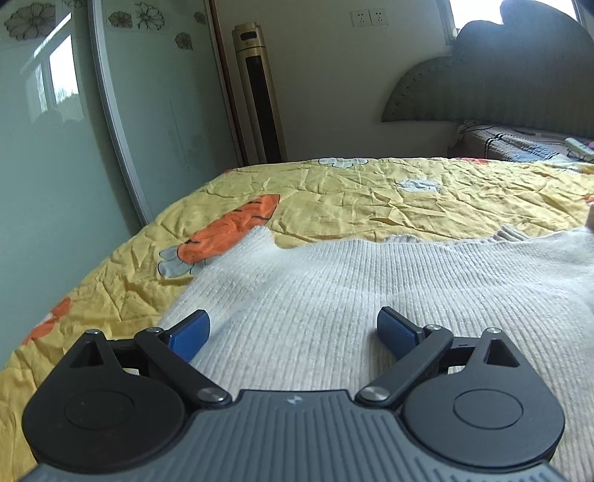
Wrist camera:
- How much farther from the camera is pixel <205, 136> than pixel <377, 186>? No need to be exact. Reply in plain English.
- The additional distance from the camera to pixel <205, 136>, beyond pixel <377, 186>, is 27 in.
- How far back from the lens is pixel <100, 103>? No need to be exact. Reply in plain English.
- The camera is separated from pixel <100, 103> by 22 in.
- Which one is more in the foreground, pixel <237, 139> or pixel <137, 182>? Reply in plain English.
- Out of pixel <237, 139> and pixel <137, 182>, closest to the camera is pixel <137, 182>.
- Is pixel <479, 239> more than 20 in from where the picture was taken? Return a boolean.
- False
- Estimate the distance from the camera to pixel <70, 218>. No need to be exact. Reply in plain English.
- Pixel <70, 218> sits 21 in from the camera.
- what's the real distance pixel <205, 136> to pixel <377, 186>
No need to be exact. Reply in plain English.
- The distance of pixel <205, 136> from pixel <377, 186> is about 37 in.
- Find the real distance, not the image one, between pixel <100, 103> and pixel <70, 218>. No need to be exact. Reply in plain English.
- Measured point to point, pixel <100, 103> and pixel <70, 218> are 14 in apart.
